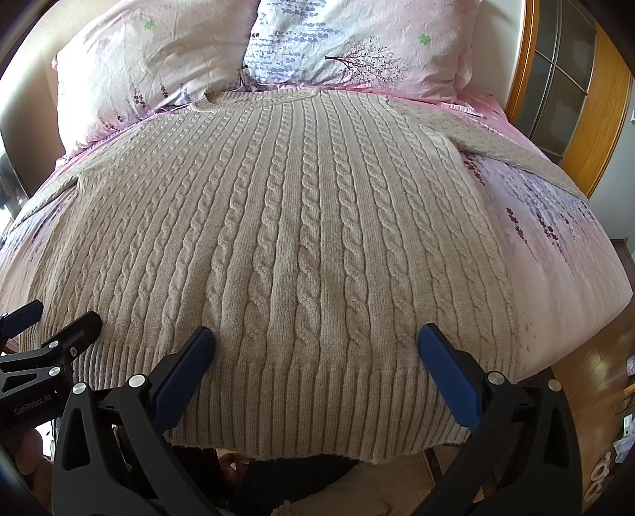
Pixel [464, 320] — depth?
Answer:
~100 mm.
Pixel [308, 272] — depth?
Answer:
~118 mm.
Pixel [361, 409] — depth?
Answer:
~84 mm.
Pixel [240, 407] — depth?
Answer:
~84 mm.
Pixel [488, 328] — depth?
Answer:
~96 mm.
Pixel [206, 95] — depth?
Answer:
~330 mm.
